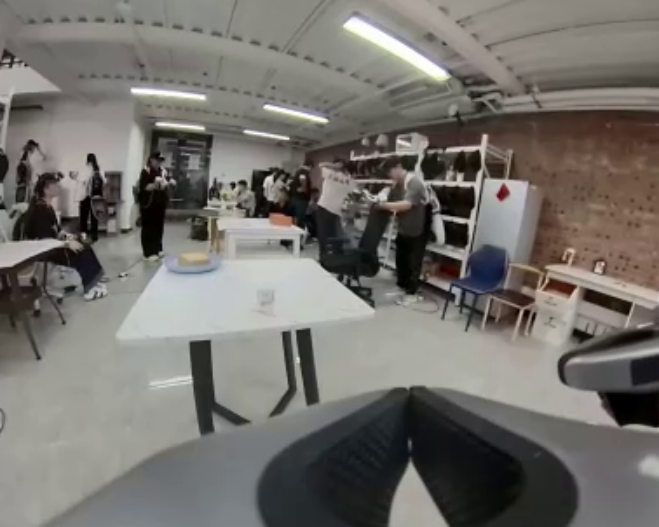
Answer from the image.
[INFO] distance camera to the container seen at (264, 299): 0.76 m.
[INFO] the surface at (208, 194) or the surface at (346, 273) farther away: The surface at (208, 194).
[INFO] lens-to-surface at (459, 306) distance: 2.67 m.
